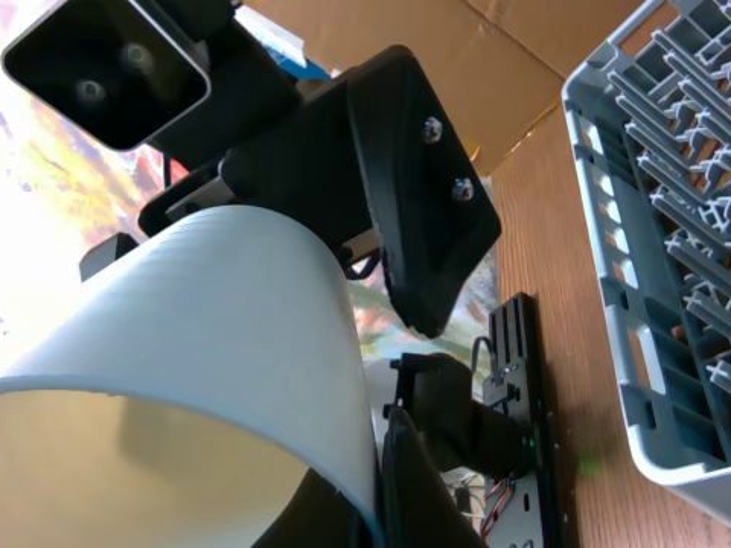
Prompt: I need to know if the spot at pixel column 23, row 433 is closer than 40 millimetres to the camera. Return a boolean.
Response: false

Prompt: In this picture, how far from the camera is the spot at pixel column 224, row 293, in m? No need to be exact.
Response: 0.08 metres

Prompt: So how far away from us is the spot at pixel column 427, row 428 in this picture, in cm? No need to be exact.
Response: 41 centimetres

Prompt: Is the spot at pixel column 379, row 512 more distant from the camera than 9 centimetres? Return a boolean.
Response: false

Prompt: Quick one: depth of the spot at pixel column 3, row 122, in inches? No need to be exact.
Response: 43 inches

